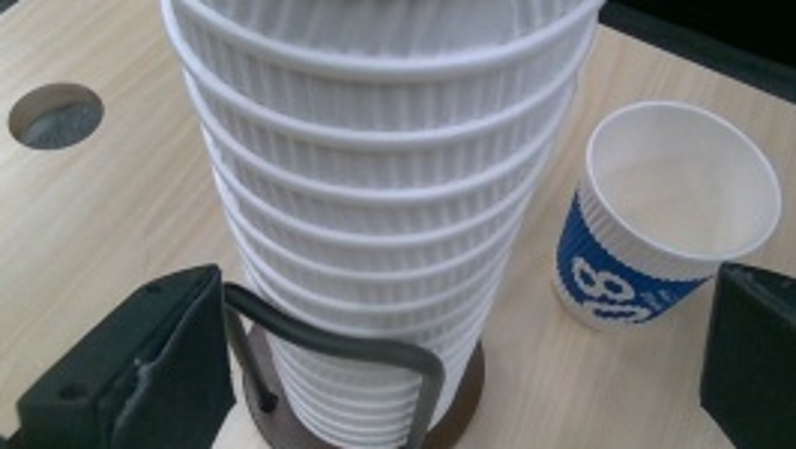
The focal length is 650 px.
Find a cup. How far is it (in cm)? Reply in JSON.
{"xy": [674, 211], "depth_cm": 29.3}
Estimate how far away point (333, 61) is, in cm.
9.1
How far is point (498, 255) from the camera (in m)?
0.159
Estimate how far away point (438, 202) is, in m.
0.118
